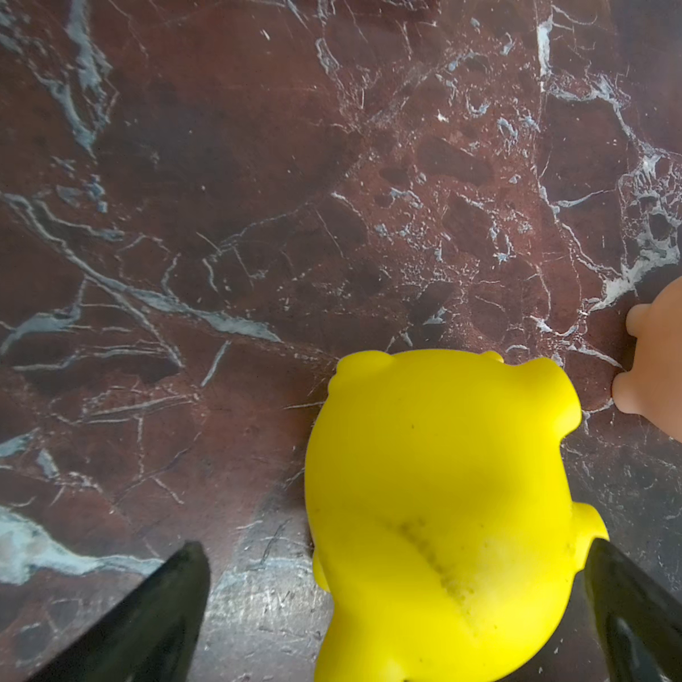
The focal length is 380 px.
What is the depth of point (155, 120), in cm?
17.0
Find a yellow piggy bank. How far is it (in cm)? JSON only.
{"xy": [440, 472], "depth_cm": 11.8}
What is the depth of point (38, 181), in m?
0.153
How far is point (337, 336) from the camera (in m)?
0.198
